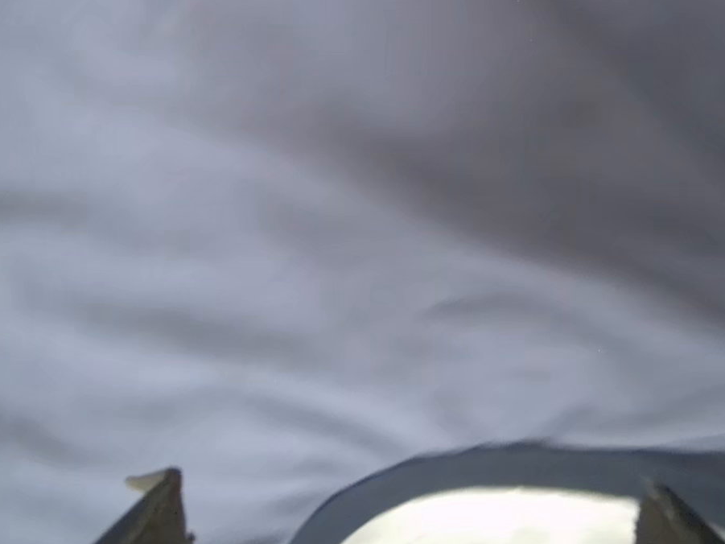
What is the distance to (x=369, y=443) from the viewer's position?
0.204 meters

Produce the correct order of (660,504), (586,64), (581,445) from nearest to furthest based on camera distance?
(660,504) < (586,64) < (581,445)

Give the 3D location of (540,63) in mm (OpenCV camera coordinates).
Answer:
(55, -60, 156)

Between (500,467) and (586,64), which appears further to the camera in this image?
(500,467)

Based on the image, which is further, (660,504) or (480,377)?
(480,377)

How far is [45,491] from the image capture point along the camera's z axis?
0.262m

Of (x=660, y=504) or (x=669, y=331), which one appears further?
(x=669, y=331)

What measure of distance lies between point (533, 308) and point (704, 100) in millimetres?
78

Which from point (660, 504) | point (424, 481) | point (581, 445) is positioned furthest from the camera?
point (424, 481)

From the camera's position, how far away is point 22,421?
257mm

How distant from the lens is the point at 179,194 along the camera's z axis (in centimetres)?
20.7

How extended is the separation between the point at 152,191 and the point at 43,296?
0.225 feet

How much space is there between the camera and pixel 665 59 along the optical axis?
0.144 meters

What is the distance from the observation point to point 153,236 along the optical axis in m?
0.215

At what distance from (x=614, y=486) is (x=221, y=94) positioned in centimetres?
18.1

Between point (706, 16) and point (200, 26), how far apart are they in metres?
0.164

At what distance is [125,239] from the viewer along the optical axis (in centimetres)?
21.9

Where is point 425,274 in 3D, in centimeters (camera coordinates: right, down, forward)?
(2.2, 0.0, 18.2)

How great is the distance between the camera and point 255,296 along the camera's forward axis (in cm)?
20.6

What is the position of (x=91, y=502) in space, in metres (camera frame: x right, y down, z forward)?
(-0.111, 0.088, 0.254)

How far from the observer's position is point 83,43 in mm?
208

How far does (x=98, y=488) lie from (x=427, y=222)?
17.8 cm

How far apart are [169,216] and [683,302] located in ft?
0.588
